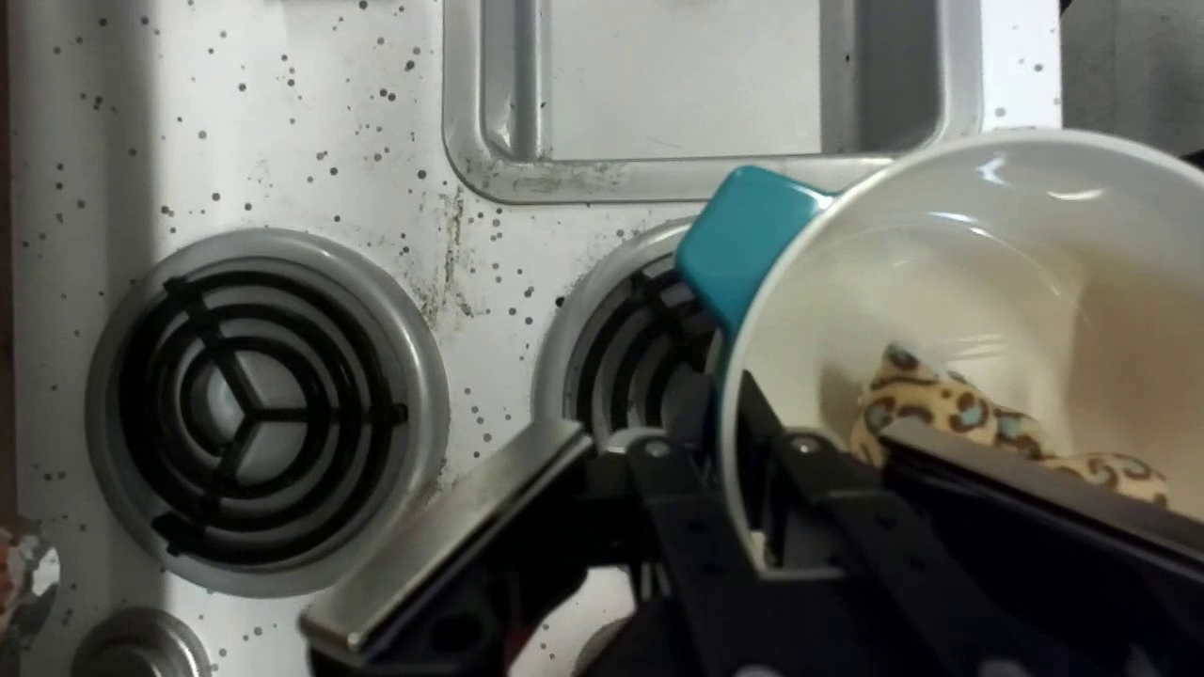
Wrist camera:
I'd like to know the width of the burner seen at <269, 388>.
Something like 13.9 centimeters.
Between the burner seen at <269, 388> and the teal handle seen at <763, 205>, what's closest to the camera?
Looks like the teal handle.
